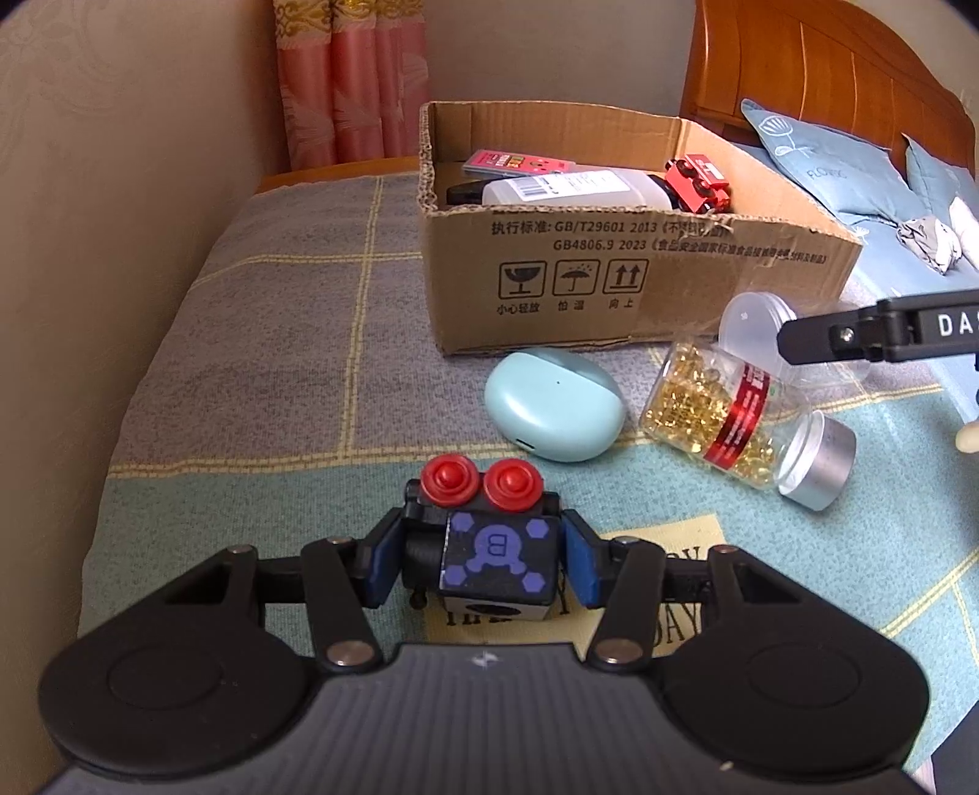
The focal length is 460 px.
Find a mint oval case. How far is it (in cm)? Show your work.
Position in the image: (554, 413)
Edge pixels: (491, 372), (619, 436)
Apparent span = √((619 - 491)² + (436 - 372)²) = 143 px
Real span ≈ 5.9 cm
Distance from the camera = focal length × real span / apparent span = 460 × 5.9 / 143 = 19.0 cm
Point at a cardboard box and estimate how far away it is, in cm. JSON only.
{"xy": [612, 269], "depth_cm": 18.8}
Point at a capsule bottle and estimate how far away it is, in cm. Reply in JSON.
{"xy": [747, 422], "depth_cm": 15.0}
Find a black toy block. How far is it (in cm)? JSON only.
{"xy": [499, 557], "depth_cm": 12.5}
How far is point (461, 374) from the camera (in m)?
0.211
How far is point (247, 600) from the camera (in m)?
0.071
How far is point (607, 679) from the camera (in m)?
0.053
